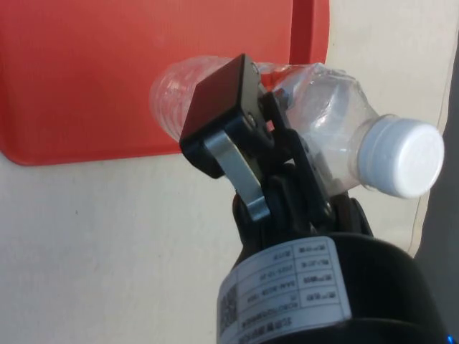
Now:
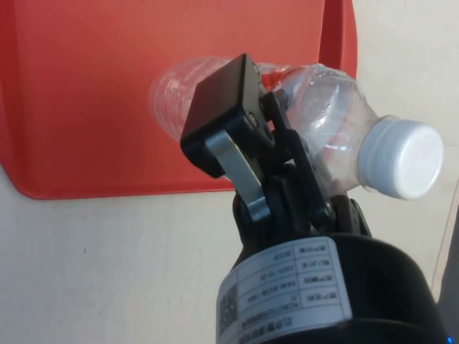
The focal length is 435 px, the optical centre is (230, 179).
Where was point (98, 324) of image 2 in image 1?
[95, 280]
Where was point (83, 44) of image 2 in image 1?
[57, 13]
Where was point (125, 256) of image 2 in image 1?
[115, 217]
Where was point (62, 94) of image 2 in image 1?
[41, 63]
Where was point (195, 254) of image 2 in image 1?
[182, 212]
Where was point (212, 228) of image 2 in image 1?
[197, 187]
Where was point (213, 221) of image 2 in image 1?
[197, 180]
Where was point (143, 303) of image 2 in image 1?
[135, 259]
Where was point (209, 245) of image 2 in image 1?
[194, 203]
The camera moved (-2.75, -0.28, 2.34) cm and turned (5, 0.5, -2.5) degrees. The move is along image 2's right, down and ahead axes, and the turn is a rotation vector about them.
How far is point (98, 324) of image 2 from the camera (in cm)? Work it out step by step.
Match in image 1: (95, 280)
Lens distortion: small
With the camera's turn undone = (95, 280) rotated by (-5, -0.5, 2.5) degrees = (82, 315)
Shift in x = 82 - 98 = -16 px
Pixels from centre = 82 - 230 = -148 px
Depth = (focal length · move right - pixels from centre · move ahead) / shift = (435 · (-2.75) - (-148) · 2.34) / (-16) = (-1196.25 - (-346.32)) / (-16) = -849.93 / (-16) = 53.1 cm
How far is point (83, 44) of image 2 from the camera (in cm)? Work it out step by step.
Match in image 1: (57, 13)
Lens distortion: small
With the camera's turn undone = (57, 13) rotated by (-5, -0.5, 2.5) degrees = (64, 48)
Shift in x = 64 - 83 = -19 px
Pixels from centre = 64 - 230 = -166 px
Depth = (focal length · move right - pixels from centre · move ahead) / shift = (435 · (-2.75) - (-166) · 2.34) / (-19) = (-1196.25 - (-388.44)) / (-19) = -807.81 / (-19) = 42.5 cm
